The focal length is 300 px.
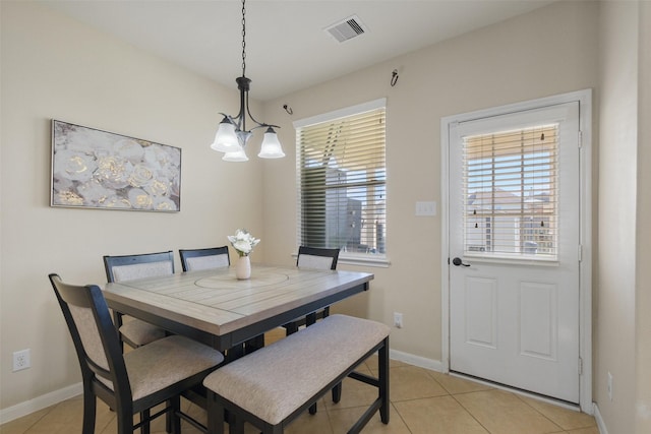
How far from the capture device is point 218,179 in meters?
3.19

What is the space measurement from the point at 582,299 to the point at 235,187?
10.4 feet

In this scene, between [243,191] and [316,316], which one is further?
[243,191]

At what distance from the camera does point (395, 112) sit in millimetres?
2689

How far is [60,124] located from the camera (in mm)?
2074

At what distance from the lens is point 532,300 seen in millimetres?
2092

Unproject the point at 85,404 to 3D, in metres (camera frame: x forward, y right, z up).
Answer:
(1.40, -1.12, -0.88)

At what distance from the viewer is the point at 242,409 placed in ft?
3.82

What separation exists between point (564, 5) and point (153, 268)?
337 centimetres

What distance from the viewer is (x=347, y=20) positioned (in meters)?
2.22

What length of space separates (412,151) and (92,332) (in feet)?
7.95

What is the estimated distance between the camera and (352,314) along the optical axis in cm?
294

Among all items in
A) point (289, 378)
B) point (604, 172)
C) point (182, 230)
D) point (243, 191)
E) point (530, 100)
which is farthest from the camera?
point (243, 191)

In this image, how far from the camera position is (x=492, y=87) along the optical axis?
2.24 metres

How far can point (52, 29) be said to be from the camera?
6.79ft

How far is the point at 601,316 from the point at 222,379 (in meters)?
2.16

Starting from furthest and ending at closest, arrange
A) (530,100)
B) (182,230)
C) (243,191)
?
(243,191), (182,230), (530,100)

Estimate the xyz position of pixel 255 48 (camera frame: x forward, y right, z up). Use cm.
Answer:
(257, -60, 145)

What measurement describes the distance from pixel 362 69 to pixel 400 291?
6.95 ft

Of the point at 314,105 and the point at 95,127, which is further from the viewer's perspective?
the point at 314,105

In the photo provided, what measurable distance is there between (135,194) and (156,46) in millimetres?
1271

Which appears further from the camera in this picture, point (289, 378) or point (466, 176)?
point (466, 176)

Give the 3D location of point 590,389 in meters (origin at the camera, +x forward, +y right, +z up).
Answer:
(1.90, 1.68, -1.10)
